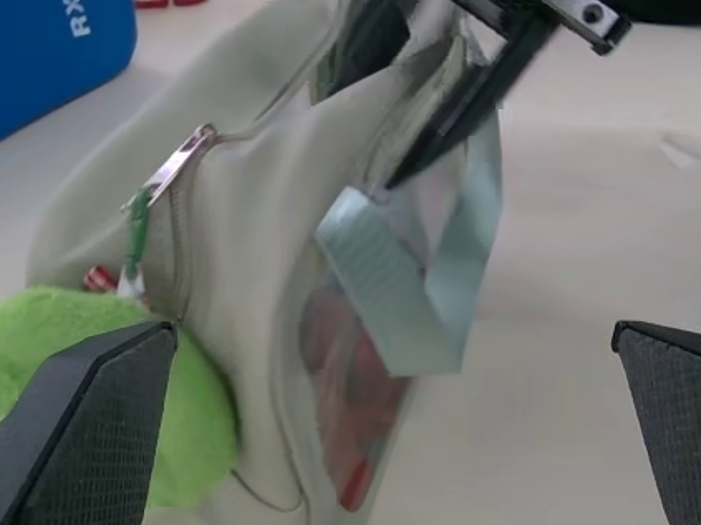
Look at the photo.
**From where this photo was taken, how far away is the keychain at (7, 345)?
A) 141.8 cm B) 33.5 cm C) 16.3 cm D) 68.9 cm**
C) 16.3 cm

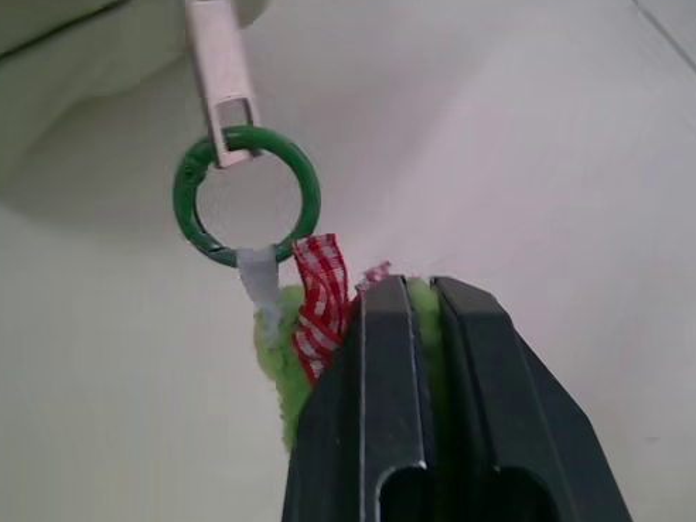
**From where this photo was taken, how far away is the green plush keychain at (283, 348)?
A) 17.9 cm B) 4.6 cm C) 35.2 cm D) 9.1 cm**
D) 9.1 cm

